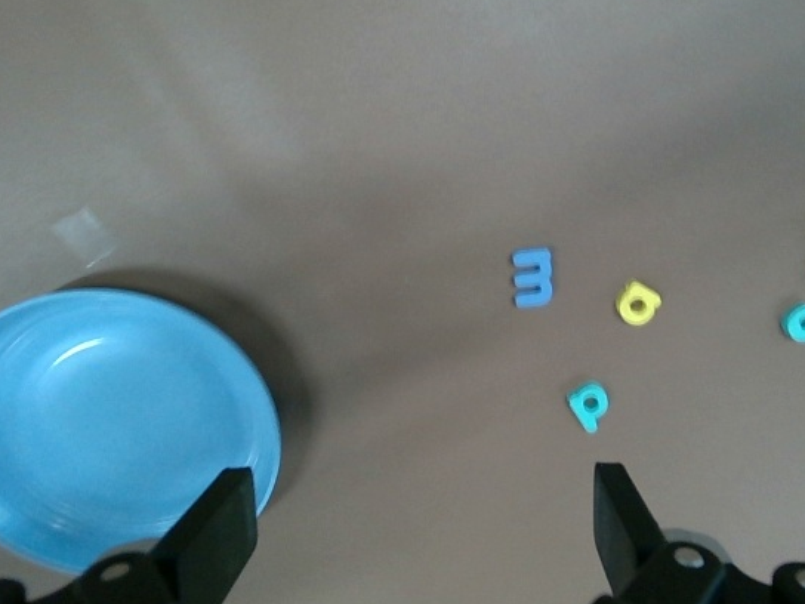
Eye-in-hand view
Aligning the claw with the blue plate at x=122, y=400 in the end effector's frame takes 20.6 cm to the left and 4.4 cm down.
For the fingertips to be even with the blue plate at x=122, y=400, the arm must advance 19.3 cm.
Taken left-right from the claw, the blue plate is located 20.6 cm to the left.
